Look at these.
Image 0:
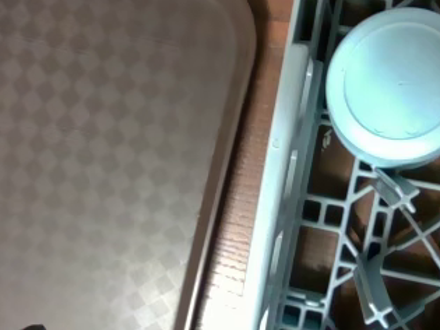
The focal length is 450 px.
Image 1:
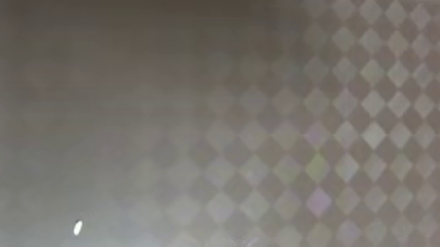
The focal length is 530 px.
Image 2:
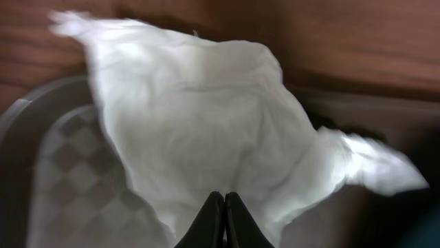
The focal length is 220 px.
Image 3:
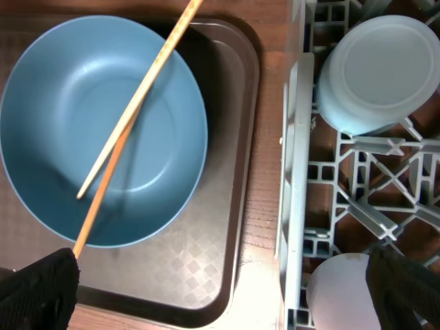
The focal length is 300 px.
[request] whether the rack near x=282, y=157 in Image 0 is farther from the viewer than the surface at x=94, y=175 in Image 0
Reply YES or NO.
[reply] NO
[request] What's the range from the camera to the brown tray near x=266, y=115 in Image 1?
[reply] about 10.7in
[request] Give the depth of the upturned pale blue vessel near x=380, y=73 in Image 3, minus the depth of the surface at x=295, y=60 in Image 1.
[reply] -4.5in
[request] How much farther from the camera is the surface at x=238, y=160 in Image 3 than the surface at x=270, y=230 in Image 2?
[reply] 6.5in
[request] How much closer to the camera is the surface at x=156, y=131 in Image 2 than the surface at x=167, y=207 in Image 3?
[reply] 6.4in
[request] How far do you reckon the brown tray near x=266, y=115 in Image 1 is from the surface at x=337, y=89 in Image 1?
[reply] about 1.7in
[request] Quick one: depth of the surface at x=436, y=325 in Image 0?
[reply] about 10.2in
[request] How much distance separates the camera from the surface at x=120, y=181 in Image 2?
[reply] about 4.5in
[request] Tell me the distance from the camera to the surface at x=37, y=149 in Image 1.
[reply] about 9.5in
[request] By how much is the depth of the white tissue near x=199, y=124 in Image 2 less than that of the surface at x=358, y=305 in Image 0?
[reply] 6.3in
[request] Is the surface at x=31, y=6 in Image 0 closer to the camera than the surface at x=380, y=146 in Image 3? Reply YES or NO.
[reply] NO
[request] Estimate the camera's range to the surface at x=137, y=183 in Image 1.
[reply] about 9.9in
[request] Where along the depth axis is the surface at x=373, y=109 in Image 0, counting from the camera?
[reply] about 6.7in
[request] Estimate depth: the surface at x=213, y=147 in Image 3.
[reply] about 11.3in
